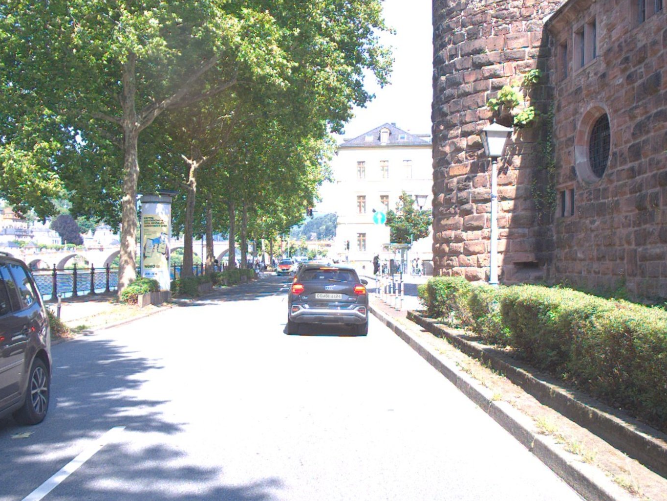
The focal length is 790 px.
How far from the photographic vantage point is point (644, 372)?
6.19 meters

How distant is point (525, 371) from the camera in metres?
9.00

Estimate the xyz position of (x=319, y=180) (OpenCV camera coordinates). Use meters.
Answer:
(-1.09, -5.12, 61.19)

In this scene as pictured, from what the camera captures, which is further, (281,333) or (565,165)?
(565,165)

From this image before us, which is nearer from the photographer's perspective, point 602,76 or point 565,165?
point 602,76

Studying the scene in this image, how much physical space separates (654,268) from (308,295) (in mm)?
8230

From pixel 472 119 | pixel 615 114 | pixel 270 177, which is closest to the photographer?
pixel 615 114

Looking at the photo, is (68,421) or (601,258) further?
(601,258)

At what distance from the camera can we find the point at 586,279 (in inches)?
819

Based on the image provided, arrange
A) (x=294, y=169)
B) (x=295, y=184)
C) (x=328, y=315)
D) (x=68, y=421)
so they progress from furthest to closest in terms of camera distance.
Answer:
(x=295, y=184) → (x=294, y=169) → (x=328, y=315) → (x=68, y=421)

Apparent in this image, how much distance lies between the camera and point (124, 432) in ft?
23.7

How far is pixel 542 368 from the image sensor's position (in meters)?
9.26

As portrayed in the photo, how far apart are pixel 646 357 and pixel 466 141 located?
70.6 feet

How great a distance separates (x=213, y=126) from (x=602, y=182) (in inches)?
985

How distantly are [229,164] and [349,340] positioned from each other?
38.2 m

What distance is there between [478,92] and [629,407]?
69.3ft

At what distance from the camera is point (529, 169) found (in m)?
25.8

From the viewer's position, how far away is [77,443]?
6751 millimetres

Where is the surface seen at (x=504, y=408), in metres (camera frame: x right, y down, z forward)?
(1.71, 1.51, 7.89)

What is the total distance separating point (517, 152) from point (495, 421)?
62.8ft

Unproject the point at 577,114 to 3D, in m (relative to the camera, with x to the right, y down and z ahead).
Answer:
(7.28, -3.86, 23.61)

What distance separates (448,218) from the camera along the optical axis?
2781cm

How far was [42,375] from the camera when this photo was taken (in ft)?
25.1
